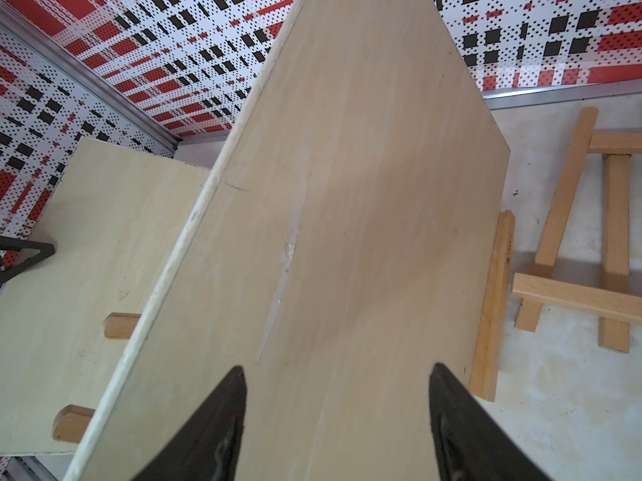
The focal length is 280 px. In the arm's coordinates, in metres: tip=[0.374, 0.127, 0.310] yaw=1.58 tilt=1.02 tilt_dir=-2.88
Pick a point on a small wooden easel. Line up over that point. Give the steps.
Small wooden easel: at (617, 222)
Spot straight below the gripper: (405, 391)
Offset right in the picture ~ 0.234 m
Offset up in the picture ~ 0.158 m
Picture right, in the arm's axes = (cos(yaw), sin(yaw)) = (cos(1.58), sin(1.58)) = (-0.009, 1.000)
Picture up, in the arm's axes = (-sin(yaw), cos(yaw)) = (-1.000, -0.009)
Move = offset right * picture right + offset up * picture up = 0.234 * (-0.009, 1.000) + 0.158 * (-1.000, -0.009) = (-0.160, 0.233) m
Goal = tip + move = (0.374, 0.127) + (-0.160, 0.233) = (0.214, 0.360) m
Distance to move = sqrt((-0.160)**2 + 0.233**2) = 0.283 m
Lined up before the move (within 0.02 m)? 0.283 >= 0.02, so no
